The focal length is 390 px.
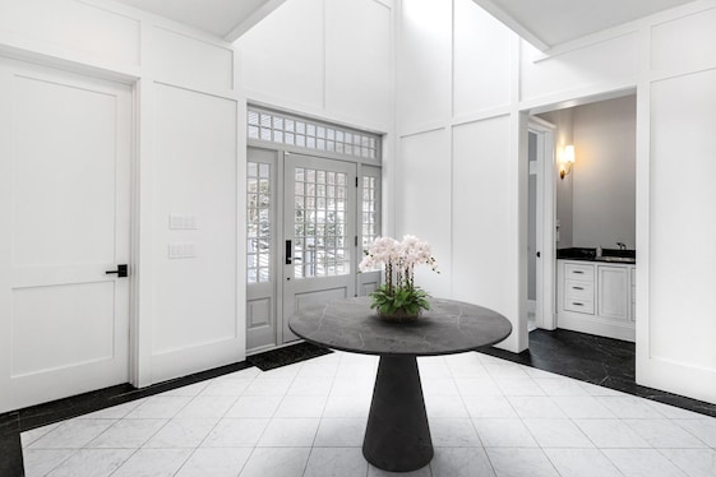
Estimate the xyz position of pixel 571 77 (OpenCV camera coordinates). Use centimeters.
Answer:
(187, -141, 333)

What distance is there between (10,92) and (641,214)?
457 centimetres

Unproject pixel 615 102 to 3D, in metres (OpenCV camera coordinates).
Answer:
(3.19, -1.68, 4.69)

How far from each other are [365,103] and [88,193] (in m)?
2.94

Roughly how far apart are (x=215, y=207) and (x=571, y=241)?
177 inches

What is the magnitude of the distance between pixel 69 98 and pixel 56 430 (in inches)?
87.4

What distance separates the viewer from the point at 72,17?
9.16 ft

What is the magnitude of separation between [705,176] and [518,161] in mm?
1422

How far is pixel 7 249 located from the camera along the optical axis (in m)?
2.68

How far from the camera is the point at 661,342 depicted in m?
2.90

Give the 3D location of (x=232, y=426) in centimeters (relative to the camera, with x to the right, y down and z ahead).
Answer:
(-78, 118, 248)

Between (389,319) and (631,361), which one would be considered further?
(631,361)

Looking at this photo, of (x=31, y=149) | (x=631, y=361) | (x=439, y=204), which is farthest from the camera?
(x=439, y=204)

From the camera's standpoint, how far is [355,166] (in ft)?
15.3

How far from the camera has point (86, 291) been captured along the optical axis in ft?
9.83

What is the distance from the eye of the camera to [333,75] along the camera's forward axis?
4.34 metres

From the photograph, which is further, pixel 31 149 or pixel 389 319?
pixel 31 149

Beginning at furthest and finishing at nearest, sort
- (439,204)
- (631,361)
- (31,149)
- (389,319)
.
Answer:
(439,204)
(631,361)
(31,149)
(389,319)

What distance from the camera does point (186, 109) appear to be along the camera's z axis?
10.8 ft

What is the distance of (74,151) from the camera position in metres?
2.92

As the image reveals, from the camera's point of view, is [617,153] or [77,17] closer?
[77,17]

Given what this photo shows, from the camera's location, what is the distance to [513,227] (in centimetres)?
375

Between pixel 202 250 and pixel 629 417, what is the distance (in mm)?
3439
